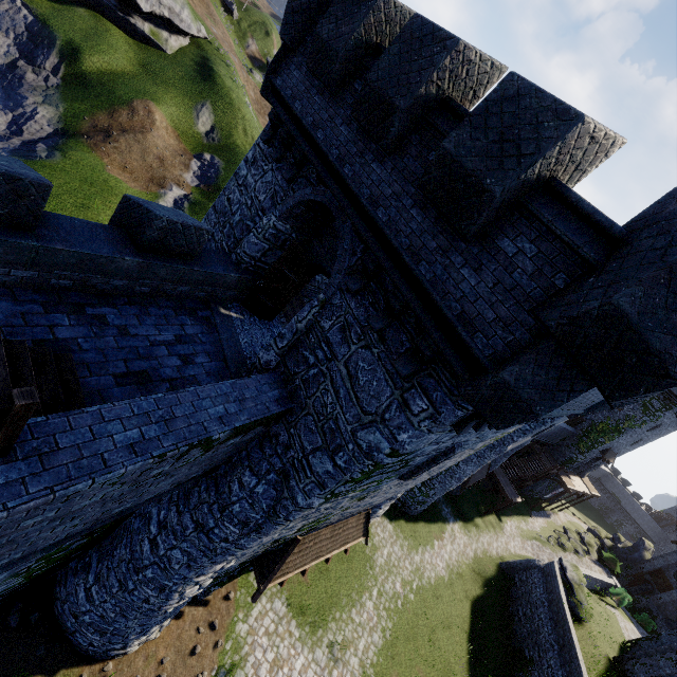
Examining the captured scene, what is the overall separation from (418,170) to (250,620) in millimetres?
17173

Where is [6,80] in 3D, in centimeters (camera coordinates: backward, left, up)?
(-2748, 2693, 2091)

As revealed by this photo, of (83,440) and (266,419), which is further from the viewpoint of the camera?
(266,419)

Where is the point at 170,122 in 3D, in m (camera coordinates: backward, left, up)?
(-33.97, 16.83, 21.71)

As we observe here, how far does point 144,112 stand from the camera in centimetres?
3155

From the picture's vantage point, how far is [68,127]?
90.9ft

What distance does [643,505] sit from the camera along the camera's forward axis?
2680 inches

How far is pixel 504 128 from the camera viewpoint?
445 centimetres

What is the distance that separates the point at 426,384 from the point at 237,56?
6044 centimetres

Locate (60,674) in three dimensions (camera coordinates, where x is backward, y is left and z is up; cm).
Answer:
(-962, 789, -954)

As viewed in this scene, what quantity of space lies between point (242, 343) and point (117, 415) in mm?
4577

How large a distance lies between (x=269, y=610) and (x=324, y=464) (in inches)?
491

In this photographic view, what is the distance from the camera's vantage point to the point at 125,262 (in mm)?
6711

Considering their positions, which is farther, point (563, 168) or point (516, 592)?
point (516, 592)

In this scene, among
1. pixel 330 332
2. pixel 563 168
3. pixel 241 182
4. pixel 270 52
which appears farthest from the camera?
pixel 270 52

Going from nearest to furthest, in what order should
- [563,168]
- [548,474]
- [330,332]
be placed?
1. [563,168]
2. [330,332]
3. [548,474]

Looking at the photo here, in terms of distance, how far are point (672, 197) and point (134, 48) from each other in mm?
47656

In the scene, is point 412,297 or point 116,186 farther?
point 116,186

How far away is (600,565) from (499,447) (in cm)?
3287

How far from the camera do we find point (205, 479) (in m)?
8.22

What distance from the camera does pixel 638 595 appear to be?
37625mm

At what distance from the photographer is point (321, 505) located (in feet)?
24.0

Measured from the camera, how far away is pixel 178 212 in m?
7.85
